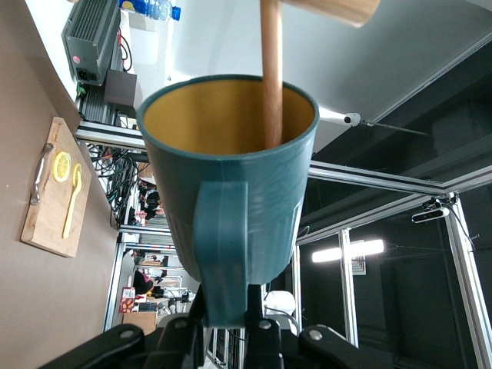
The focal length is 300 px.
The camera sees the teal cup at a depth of 101 millimetres.
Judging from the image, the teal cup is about 107 millimetres long.
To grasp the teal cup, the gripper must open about 60 millimetres.
